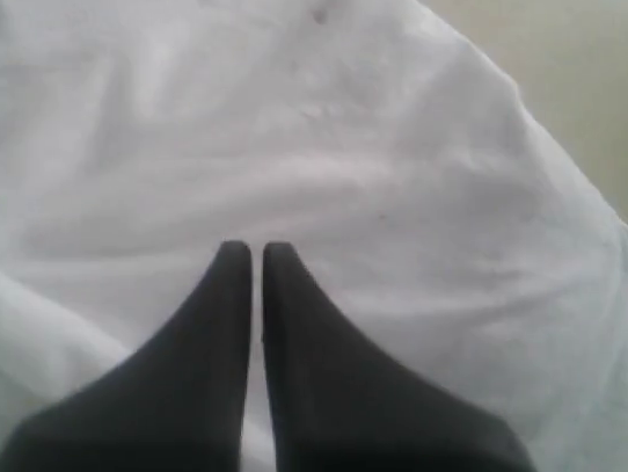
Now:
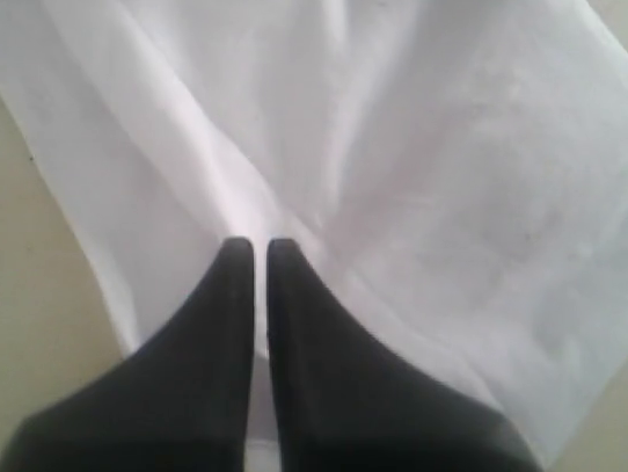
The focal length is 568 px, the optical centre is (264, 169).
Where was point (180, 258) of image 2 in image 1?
out of view
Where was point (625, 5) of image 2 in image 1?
[580, 110]
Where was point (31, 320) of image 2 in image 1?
out of view
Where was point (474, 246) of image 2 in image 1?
hidden
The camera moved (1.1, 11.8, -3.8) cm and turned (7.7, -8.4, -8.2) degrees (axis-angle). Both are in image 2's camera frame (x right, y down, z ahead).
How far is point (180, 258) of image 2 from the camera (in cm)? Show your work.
Match in image 1: out of view, so can't triangulate
Depth by eye ≈ 23.0 cm
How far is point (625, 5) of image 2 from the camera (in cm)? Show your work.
Match in image 1: (580, 110)
Lens distortion: small
Without the rotation = (580, 110) rotated by (-7.7, 8.4, 8.2) degrees = (700, 241)
Shift in y = 241 − 5 = 236 px
Pixels from centre = 241 − 169 = 72 px
Depth = (focal length × move down − pixels from centre × move ahead) ÷ shift = (568 × 11.8 − 72 × (-3.8)) ÷ 236 = (6702.4 − (-273.6)) ÷ 236 = 6976 ÷ 236 = 29.6 cm
